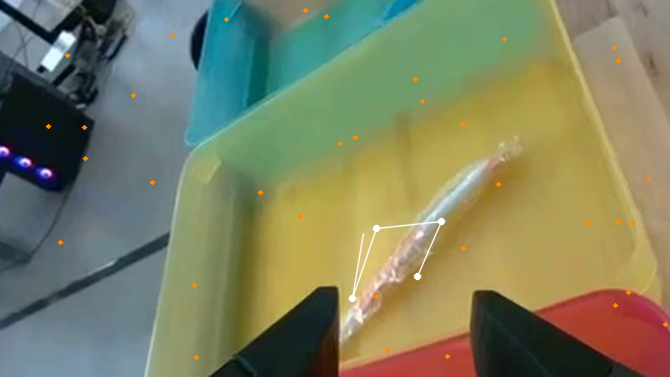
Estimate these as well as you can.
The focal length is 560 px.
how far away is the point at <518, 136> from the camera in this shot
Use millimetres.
305 mm
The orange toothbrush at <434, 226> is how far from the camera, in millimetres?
296 mm
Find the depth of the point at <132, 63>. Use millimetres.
3398 mm
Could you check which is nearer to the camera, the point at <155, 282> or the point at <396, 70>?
The point at <396, 70>
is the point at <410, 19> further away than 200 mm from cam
Yes
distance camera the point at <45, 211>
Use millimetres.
3088 mm
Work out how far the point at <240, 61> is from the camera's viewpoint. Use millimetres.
498 mm
